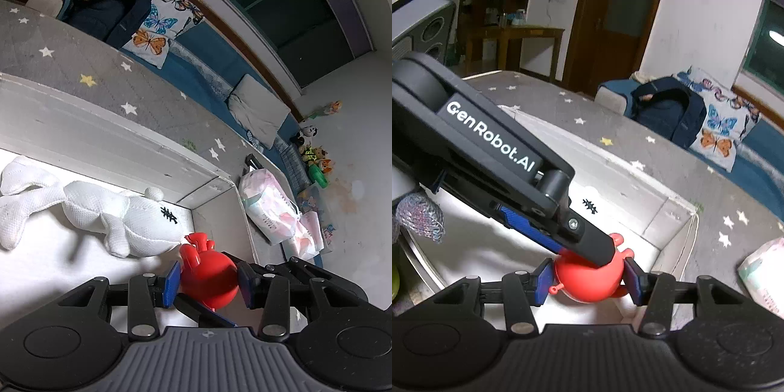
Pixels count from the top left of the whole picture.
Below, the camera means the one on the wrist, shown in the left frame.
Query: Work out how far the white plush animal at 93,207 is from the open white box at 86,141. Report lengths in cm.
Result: Approx. 5.4 centimetres.
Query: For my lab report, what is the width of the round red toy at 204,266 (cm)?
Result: Approx. 5.6 centimetres.
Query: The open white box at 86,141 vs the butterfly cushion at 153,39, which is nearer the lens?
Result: The open white box.
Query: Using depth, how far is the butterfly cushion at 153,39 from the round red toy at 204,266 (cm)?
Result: Approx. 138.6 centimetres.
